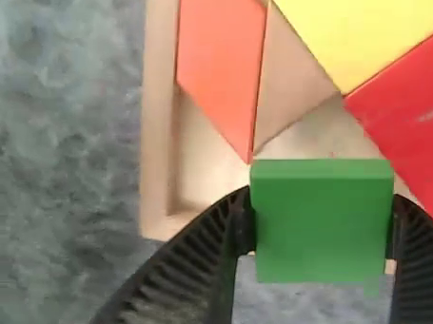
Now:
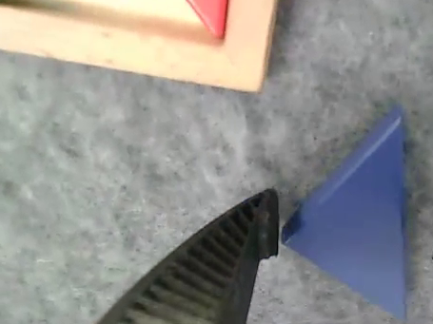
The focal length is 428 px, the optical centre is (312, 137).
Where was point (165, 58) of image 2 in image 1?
hidden
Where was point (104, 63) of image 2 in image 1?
hidden
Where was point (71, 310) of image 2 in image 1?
out of view
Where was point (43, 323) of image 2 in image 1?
out of view
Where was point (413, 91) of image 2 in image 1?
out of view
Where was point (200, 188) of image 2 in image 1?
out of view
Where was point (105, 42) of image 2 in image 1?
hidden
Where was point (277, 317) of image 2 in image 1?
out of view
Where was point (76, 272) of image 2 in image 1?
out of view
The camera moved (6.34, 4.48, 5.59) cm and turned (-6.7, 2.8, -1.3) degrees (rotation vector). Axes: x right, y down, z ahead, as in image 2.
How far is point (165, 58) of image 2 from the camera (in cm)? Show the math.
Match in image 1: hidden, so can't triangulate
Depth by eye ≈ 9.9 cm
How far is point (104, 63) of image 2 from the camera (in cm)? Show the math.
Match in image 1: hidden, so can't triangulate
Depth by eye ≈ 9.9 cm
